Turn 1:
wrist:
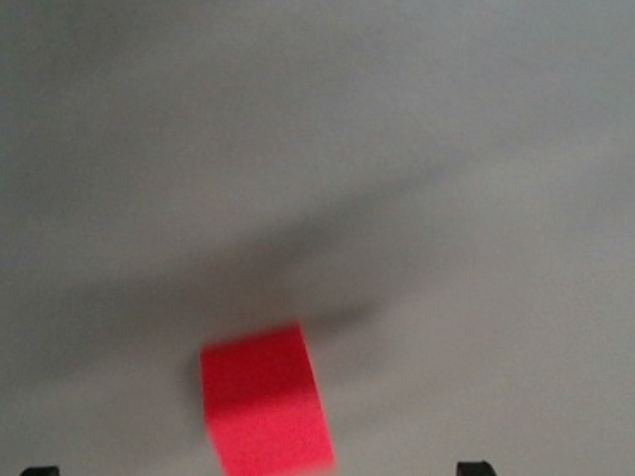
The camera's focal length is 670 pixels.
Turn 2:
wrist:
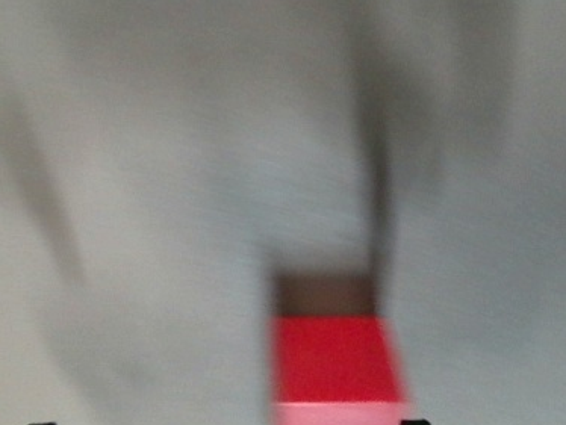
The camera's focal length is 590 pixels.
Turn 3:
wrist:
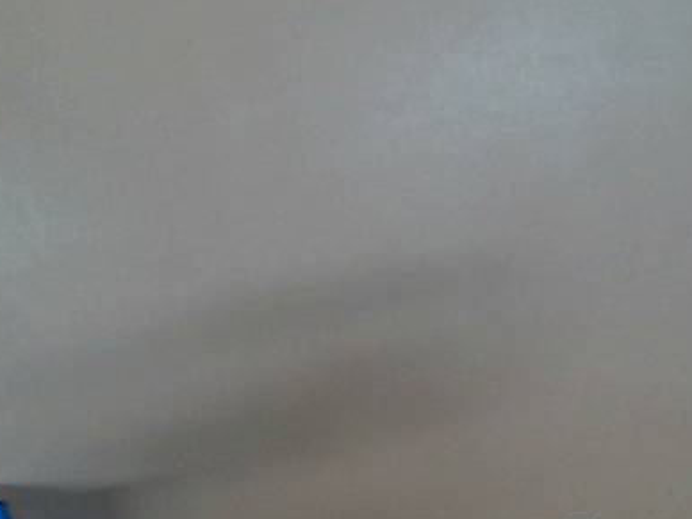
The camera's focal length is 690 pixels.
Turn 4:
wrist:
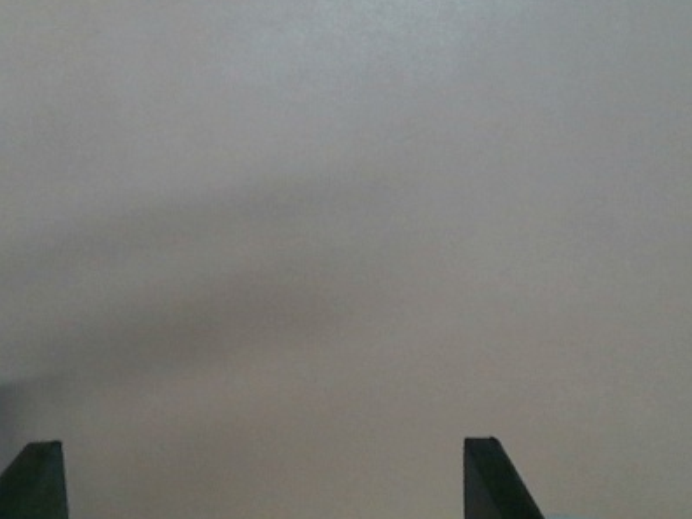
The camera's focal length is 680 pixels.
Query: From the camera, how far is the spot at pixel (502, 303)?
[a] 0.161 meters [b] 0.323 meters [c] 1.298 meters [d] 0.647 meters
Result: d
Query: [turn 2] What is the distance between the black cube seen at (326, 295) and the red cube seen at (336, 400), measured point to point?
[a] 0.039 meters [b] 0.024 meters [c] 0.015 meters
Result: a
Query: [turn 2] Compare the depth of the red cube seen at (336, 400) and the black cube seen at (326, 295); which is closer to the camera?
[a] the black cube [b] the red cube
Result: b
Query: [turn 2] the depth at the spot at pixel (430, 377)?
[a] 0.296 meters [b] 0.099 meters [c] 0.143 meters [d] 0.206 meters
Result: d
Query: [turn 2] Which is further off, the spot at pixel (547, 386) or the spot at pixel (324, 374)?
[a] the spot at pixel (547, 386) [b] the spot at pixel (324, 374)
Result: a
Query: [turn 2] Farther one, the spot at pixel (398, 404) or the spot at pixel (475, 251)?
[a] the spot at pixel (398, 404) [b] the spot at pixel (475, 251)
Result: b
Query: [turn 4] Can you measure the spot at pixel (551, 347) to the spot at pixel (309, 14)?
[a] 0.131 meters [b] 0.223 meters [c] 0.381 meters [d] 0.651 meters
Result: c
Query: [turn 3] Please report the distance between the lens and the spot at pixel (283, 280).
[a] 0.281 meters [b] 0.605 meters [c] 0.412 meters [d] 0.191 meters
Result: b
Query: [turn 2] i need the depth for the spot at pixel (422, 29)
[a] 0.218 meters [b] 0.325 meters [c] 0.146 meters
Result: c
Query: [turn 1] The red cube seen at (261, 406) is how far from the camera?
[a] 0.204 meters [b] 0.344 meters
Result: a
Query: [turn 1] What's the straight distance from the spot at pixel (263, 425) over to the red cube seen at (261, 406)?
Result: 0.006 meters
